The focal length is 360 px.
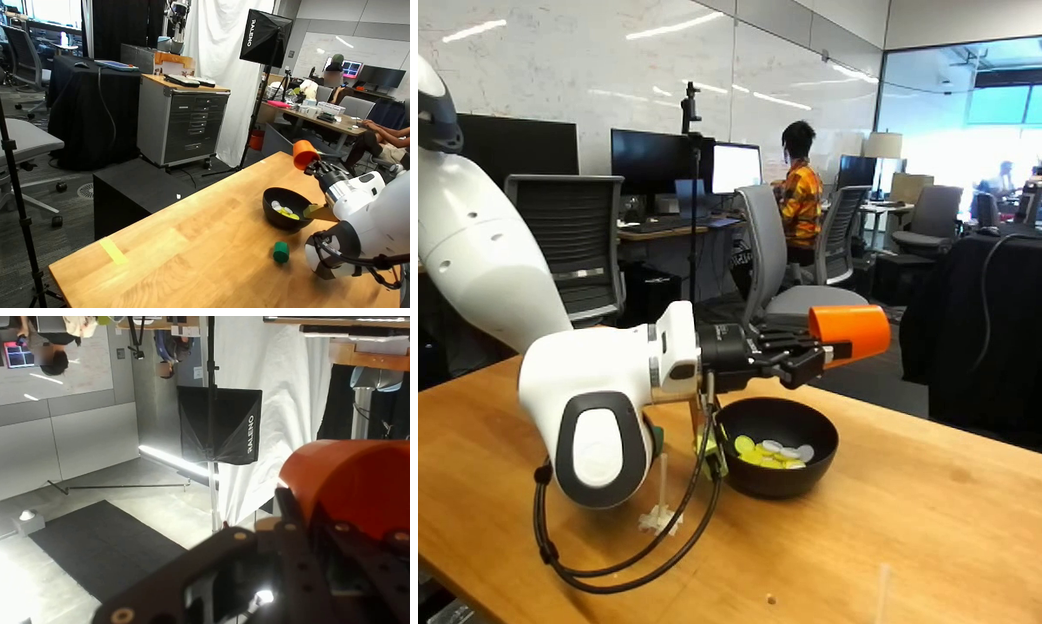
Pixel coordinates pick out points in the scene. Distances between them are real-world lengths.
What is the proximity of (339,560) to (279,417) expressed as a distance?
209.8 centimetres

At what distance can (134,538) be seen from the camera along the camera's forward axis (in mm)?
4265

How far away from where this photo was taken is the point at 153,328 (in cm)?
270.6

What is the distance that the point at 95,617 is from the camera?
8.5cm

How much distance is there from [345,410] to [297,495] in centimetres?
239.1

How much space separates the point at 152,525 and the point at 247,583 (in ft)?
14.672

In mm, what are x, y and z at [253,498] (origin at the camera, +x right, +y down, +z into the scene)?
(319, 186, 2337)

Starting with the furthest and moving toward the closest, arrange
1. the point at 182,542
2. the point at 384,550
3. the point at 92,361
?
the point at 92,361
the point at 182,542
the point at 384,550

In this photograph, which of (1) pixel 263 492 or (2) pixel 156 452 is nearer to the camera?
(1) pixel 263 492

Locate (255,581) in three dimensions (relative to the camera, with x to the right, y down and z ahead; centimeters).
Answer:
(1.7, 3.9, 12.3)

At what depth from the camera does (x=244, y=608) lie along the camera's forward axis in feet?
0.398

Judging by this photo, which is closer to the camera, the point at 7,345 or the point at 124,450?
the point at 7,345

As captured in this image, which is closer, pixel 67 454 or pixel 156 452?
pixel 67 454

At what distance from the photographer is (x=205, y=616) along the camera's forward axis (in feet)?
0.343

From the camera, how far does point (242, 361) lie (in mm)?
1750

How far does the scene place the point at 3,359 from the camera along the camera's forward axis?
14.725 feet

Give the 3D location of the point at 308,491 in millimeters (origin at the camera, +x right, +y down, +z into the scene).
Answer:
(43, 9, 145)

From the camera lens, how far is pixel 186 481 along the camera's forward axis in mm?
5380

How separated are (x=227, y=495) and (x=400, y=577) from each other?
6.952ft

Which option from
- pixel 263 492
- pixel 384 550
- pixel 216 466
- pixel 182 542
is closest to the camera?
pixel 384 550

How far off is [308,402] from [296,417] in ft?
0.392

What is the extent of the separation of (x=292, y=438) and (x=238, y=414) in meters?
0.859

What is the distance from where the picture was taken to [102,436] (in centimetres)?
556.3
